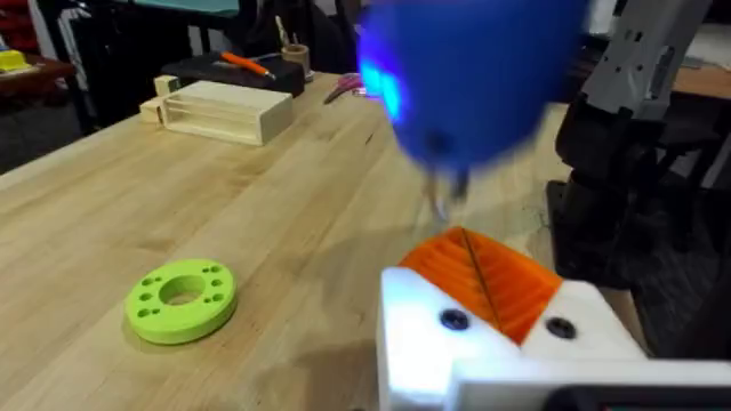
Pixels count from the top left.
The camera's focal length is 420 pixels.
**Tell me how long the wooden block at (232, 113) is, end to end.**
20.9 cm.

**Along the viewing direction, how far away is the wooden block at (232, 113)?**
65.1 cm.

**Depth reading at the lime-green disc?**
37.1 cm.

